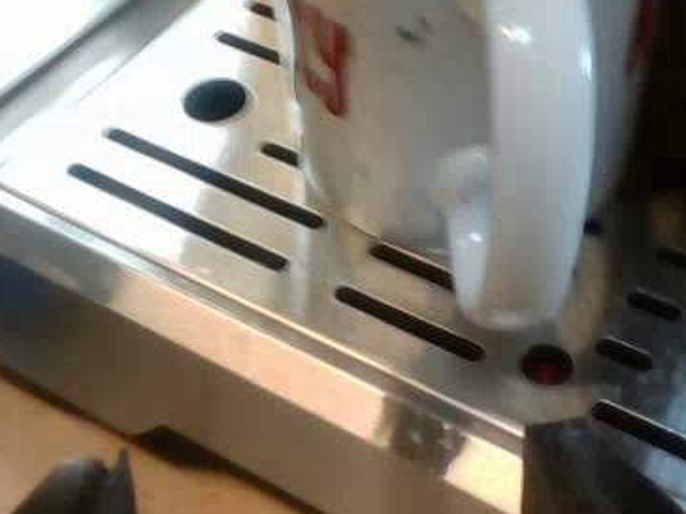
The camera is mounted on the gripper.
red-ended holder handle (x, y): Not found
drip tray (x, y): x=253, y=400
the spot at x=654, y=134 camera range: 0.298 metres
